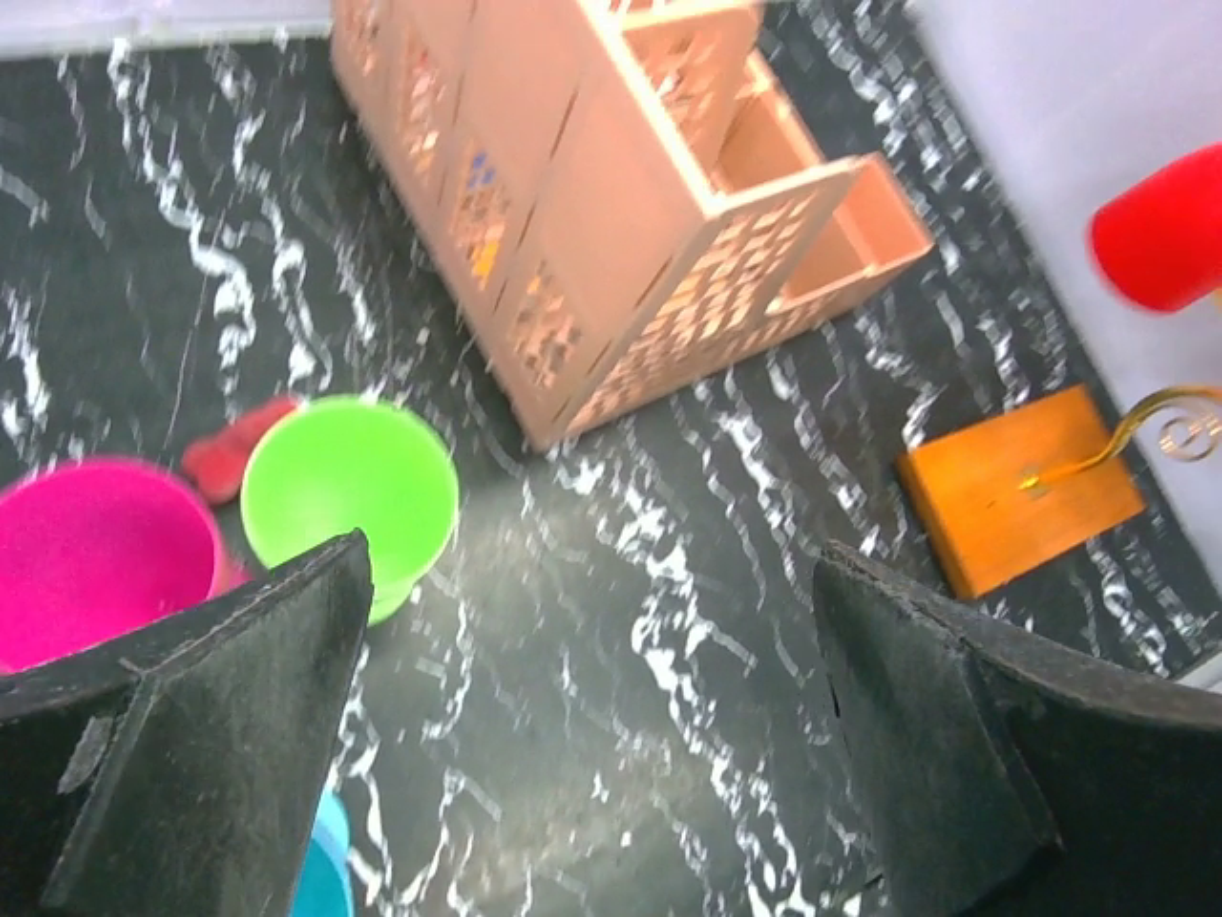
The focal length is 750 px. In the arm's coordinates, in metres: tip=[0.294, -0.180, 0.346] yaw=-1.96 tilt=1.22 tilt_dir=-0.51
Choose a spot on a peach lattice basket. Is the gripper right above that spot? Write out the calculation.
Peach lattice basket: pixel (634, 218)
Spot straight below the gripper: (418, 663)
Gap right in the image ≈ 0.048 m
Gap up in the image ≈ 0.158 m
Image right, in the arm's axes = (cos(yaw), sin(yaw)) = (cos(-1.96), sin(-1.96)) = (-0.379, -0.925)
Image up, in the arm's axes = (-sin(yaw), cos(yaw)) = (0.925, -0.379)
Move = gap right × image right + gap up × image up = 0.048 × (-0.379, -0.925) + 0.158 × (0.925, -0.379) = (0.128, -0.104) m
Target = tip + move = (0.294, -0.180) + (0.128, -0.104) = (0.422, -0.284) m
Length of the move = √(0.128² + (-0.104)²) = 0.165 m
Lined up (within 0.02 m)? 0.165 ≥ 0.02, so no
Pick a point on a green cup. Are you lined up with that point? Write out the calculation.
Green cup: pixel (350, 463)
Spot straight below the gripper: (418, 663)
Gap right in the image ≈ -0.049 m
Gap up in the image ≈ 0.076 m
Image right, in the arm's axes = (cos(yaw), sin(yaw)) = (cos(-1.96), sin(-1.96)) = (-0.379, -0.925)
Image up, in the arm's axes = (-sin(yaw), cos(yaw)) = (0.925, -0.379)
Move = gap right × image right + gap up × image up = -0.049 × (-0.379, -0.925) + 0.076 × (0.925, -0.379) = (0.089, 0.017) m
Target = tip + move = (0.294, -0.180) + (0.089, 0.017) = (0.383, -0.163) m
Length of the move = √(0.089² + 0.017²) = 0.091 m
Lined up (within 0.02 m)? 0.091 ≥ 0.02, so no
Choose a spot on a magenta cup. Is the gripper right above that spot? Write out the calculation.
Magenta cup: pixel (111, 545)
Spot straight below the gripper: (418, 663)
Gap right in the image ≈ -0.140 m
Gap up in the image ≈ 0.035 m
Image right, in the arm's axes = (cos(yaw), sin(yaw)) = (cos(-1.96), sin(-1.96)) = (-0.379, -0.925)
Image up, in the arm's axes = (-sin(yaw), cos(yaw)) = (0.925, -0.379)
Move = gap right × image right + gap up × image up = -0.140 × (-0.379, -0.925) + 0.035 × (0.925, -0.379) = (0.085, 0.116) m
Target = tip + move = (0.294, -0.180) + (0.085, 0.116) = (0.379, -0.064) m
Length of the move = √(0.085² + 0.116²) = 0.144 m
Lined up (within 0.02 m)? 0.144 ≥ 0.02, so no
